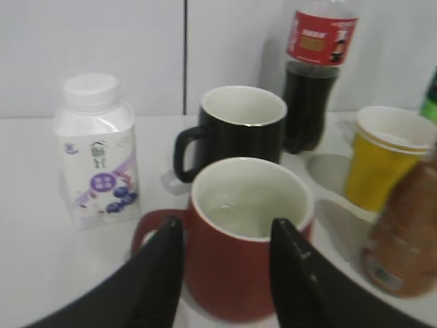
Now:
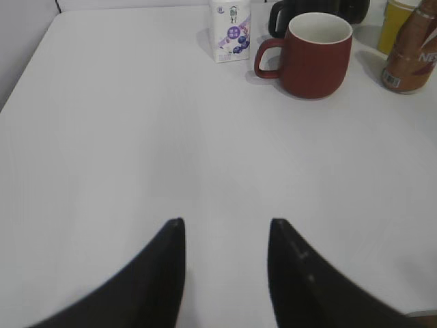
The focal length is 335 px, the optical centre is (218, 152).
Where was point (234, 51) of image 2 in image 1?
[109, 210]
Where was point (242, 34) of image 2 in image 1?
[120, 184]
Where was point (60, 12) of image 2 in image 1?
out of view
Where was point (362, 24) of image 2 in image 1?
[318, 152]
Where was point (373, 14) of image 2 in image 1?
[330, 137]
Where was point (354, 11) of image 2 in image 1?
[303, 137]
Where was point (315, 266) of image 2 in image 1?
on the gripper
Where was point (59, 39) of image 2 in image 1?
out of view
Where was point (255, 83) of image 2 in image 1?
hidden
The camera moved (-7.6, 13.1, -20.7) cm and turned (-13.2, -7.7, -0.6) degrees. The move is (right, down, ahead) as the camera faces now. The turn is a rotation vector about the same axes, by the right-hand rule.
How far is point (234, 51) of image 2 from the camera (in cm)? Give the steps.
In image 1: (109, 210)
Lens distortion: small
With the camera's turn undone = (109, 210) rotated by (13.2, 7.7, 0.6) degrees = (158, 131)
Parallax in y = 131 - 51 = 80 px
Pixels from centre = 131 - 152 = -21 px
Depth = (focal length * move down - pixels from centre * move ahead) / parallax = (335 * 13.1 - (-21) * (-20.7)) / 80 = (4388.5 - 434.7) / 80 = 3953.8 / 80 = 49.4 cm
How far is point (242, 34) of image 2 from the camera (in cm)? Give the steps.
In image 1: (120, 184)
Lens distortion: small
With the camera's turn undone = (120, 184) rotated by (13.2, 7.7, 0.6) degrees = (167, 106)
Parallax in x = 167 - 242 = -75 px
Pixels from centre = 167 - 218 = -51 px
Depth = (focal length * move right - pixels from centre * move ahead) / parallax = (335 * (-7.6) - (-51) * (-20.7)) / (-75) = (-2546 - 1055.7) / (-75) = -3601.7 / (-75) = 48.0 cm
